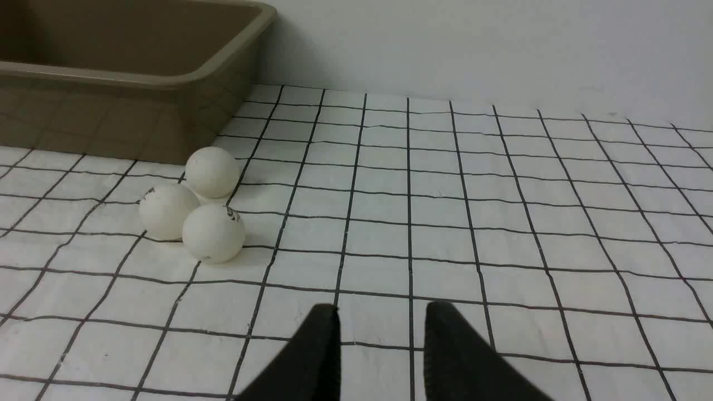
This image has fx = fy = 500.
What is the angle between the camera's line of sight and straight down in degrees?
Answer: 54 deg
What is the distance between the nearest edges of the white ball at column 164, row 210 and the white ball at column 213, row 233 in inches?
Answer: 0.6 inches
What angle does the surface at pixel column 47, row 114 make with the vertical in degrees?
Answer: 14 deg
